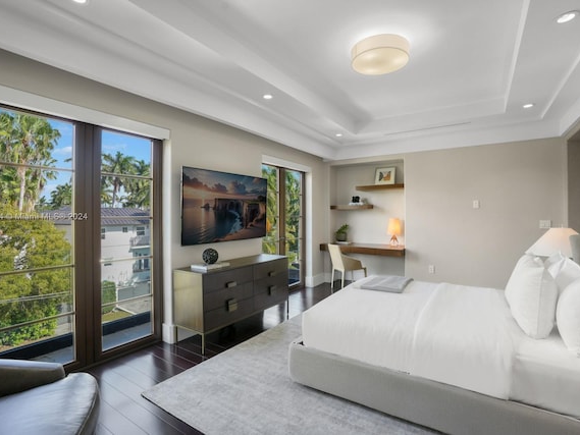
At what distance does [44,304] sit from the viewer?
2.40m

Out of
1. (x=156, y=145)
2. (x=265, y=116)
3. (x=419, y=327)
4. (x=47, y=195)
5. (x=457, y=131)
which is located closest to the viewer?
(x=419, y=327)

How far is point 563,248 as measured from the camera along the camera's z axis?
9.94ft

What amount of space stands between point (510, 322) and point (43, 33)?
144 inches

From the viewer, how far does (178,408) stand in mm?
2066

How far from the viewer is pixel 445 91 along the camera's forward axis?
12.1ft

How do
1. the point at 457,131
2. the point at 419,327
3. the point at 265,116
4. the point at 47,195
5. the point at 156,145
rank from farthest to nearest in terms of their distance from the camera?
the point at 457,131 > the point at 265,116 > the point at 156,145 > the point at 47,195 > the point at 419,327

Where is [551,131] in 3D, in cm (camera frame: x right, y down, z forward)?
(349, -114, 425)

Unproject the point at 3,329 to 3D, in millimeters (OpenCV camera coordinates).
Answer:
(-2036, 797, 2181)

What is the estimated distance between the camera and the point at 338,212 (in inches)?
246

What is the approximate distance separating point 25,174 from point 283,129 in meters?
3.02

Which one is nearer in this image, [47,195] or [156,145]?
[47,195]

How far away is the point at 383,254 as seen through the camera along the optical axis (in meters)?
5.25

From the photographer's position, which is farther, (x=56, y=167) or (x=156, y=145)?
(x=156, y=145)

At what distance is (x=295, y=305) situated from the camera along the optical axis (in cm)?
455

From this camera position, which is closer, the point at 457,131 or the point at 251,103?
the point at 251,103

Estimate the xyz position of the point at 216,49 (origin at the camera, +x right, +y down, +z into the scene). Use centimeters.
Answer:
(-55, -125, 232)

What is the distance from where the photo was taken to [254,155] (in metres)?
4.29

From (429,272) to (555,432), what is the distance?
3556 mm

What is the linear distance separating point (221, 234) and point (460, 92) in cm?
327

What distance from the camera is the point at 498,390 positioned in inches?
66.4

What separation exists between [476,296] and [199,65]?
10.0ft

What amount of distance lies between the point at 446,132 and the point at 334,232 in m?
2.58
